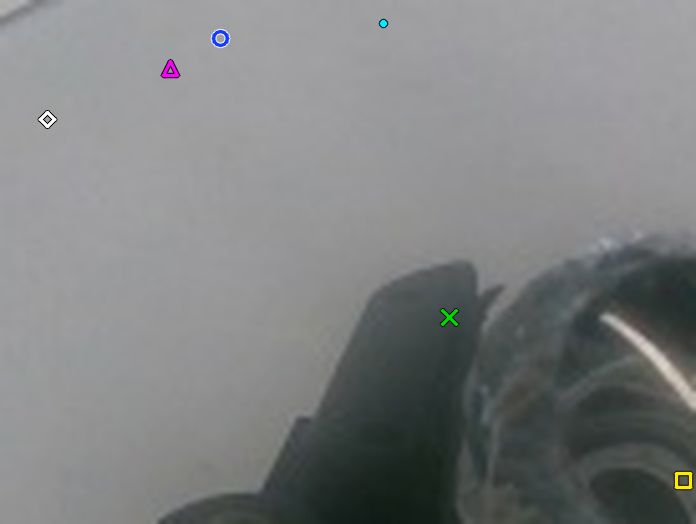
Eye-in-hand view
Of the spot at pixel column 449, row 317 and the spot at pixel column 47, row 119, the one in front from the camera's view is the spot at pixel column 449, row 317.
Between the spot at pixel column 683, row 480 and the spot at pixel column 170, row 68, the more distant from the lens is the spot at pixel column 170, row 68.
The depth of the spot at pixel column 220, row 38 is 18.5 cm.
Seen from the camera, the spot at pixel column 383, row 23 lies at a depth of 18.4 cm.
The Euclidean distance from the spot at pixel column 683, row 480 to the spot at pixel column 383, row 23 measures 11.6 cm.
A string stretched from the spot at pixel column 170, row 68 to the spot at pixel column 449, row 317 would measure 9.9 cm.
